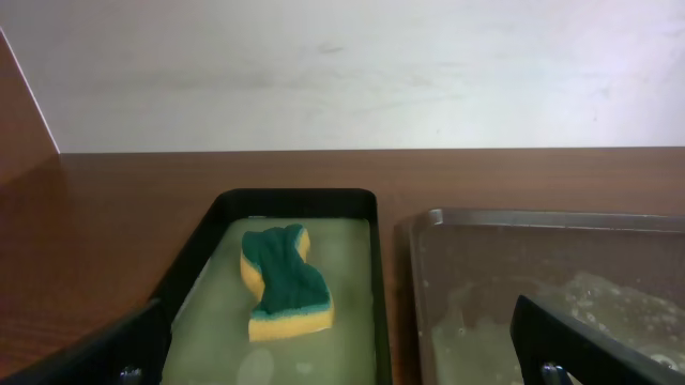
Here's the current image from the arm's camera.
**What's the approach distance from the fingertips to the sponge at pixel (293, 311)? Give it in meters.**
Estimated 0.134 m.

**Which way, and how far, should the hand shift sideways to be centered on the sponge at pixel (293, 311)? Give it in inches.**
For the sponge at pixel (293, 311): 1.5 in left.

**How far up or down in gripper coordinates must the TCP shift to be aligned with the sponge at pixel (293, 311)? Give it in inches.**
Move the gripper 5.2 in down.

